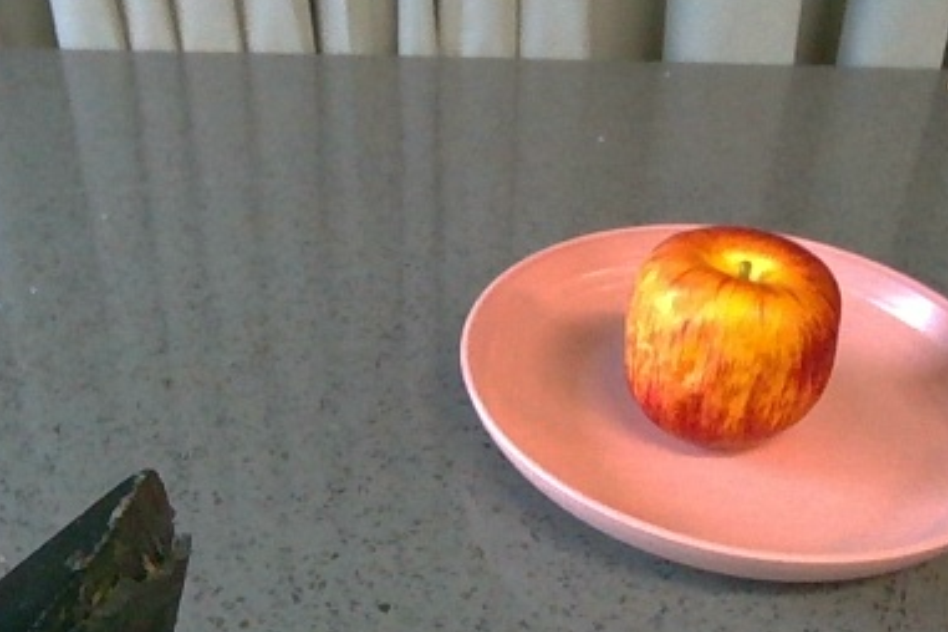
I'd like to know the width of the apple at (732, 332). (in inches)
2.6 inches.
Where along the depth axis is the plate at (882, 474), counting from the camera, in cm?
32.6 centimeters.
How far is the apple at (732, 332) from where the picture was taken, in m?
0.300 meters.
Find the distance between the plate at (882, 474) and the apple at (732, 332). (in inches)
3.1 inches.
